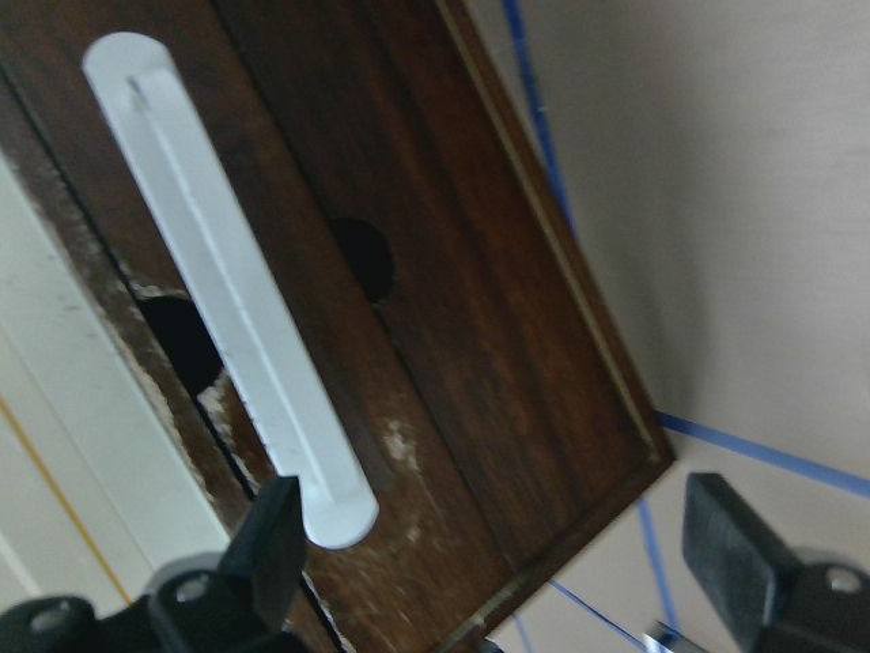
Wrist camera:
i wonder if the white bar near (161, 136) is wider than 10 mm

Yes

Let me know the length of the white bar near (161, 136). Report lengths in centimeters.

Roughly 20.5 cm

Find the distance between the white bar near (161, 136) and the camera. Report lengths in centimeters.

Roughly 21.6 cm

